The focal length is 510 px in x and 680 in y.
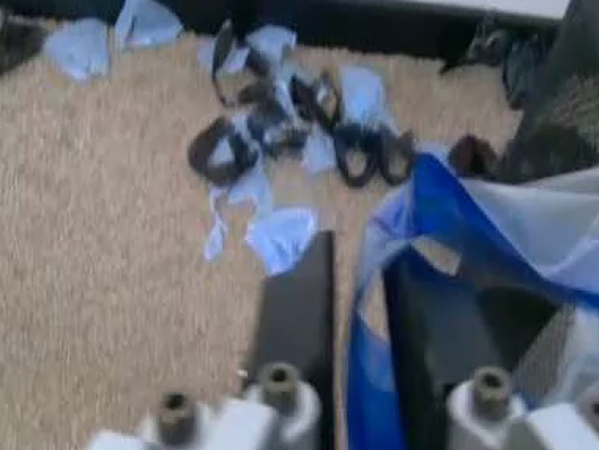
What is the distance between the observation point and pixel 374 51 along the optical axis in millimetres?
541

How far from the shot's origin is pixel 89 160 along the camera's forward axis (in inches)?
17.59

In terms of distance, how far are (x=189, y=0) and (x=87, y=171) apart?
157mm

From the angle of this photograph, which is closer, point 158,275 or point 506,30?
point 158,275

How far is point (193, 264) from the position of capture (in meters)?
0.418

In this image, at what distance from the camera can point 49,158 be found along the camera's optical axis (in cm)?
44.2

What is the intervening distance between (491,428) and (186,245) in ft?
1.202

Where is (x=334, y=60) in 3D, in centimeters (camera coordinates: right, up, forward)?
(3.7, 12.4, 52.9)

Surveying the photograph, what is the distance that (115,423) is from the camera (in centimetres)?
35.4

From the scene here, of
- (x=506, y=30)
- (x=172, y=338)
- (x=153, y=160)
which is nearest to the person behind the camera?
(x=172, y=338)

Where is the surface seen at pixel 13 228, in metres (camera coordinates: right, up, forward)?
(-0.225, -0.003, 0.410)

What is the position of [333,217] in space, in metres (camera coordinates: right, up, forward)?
(0.030, 0.004, 0.448)

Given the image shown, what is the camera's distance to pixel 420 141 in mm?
501

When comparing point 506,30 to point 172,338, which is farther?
point 506,30

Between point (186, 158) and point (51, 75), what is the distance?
0.461ft

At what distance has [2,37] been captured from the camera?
0.484 metres

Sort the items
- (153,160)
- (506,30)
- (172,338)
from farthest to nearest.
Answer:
(506,30) → (153,160) → (172,338)

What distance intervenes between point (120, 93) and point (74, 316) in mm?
171

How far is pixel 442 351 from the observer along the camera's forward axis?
93mm

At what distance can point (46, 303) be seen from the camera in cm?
38.6

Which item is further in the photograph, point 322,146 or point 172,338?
point 322,146

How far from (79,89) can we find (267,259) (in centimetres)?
21.4

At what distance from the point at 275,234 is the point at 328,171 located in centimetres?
7.3
